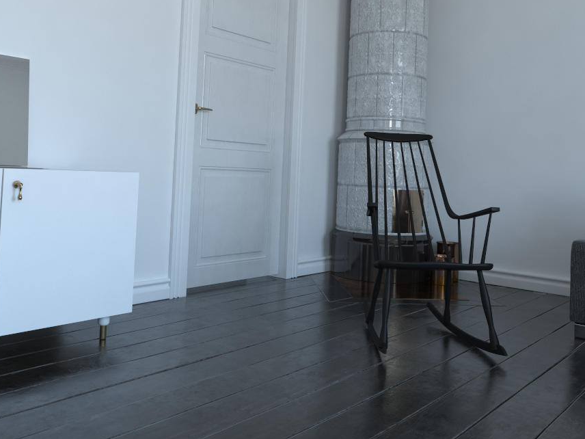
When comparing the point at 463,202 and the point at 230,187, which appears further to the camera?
the point at 463,202

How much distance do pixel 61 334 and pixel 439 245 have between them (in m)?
2.80

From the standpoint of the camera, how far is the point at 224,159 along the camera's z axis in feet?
12.7

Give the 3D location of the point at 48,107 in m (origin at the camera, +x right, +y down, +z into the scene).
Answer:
(-1.19, -0.54, 2.87)

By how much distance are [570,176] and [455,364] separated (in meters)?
2.16

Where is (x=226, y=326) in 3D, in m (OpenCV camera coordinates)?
(-0.32, 0.51, 3.00)

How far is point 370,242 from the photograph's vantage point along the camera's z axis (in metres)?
4.35

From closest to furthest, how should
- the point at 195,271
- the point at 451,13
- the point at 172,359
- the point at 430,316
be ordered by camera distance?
the point at 172,359 → the point at 430,316 → the point at 195,271 → the point at 451,13

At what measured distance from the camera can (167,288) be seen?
3.53m

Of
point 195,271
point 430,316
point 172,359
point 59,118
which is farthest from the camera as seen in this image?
point 195,271

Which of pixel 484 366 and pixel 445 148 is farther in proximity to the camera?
pixel 445 148

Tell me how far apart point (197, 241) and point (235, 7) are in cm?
154

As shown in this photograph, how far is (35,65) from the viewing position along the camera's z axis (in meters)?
2.80

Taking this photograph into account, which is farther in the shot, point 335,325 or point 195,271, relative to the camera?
point 195,271

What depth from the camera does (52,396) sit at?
6.70ft

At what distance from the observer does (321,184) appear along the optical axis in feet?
15.2

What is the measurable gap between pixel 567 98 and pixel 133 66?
2.90m

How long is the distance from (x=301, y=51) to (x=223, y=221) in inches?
54.1

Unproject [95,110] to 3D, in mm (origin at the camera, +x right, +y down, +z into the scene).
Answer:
(-1023, -563, 3066)

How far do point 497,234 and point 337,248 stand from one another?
1.17 metres

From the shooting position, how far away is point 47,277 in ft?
7.77

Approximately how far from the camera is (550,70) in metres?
4.15

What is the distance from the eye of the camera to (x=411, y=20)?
14.1 feet
